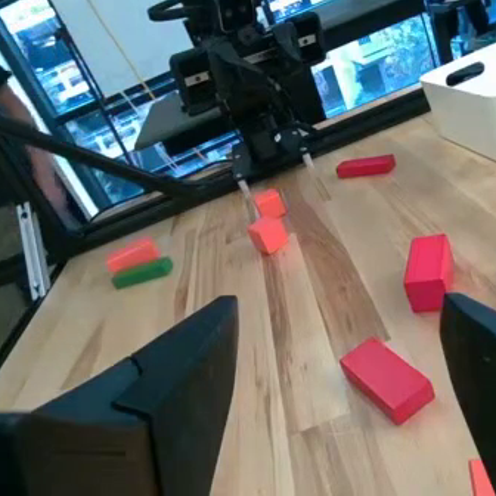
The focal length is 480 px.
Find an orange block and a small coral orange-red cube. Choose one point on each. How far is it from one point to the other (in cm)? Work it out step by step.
Orange block: at (140, 251), depth ~ 61.2 cm
Small coral orange-red cube: at (266, 231), depth ~ 52.7 cm
Offset in the image plane ~ 16.9 cm
Depth offset = 61.2 - 52.7 = 8.5 cm
Total distance = sqrt(offset in the image plane**2 + depth offset**2) = sqrt(16.9**2 + 8.5**2) = 18.9 cm
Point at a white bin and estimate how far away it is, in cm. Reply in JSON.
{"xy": [486, 114], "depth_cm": 49.6}
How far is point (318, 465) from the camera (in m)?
0.287
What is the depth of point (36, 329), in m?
0.578
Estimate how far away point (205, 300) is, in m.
0.494
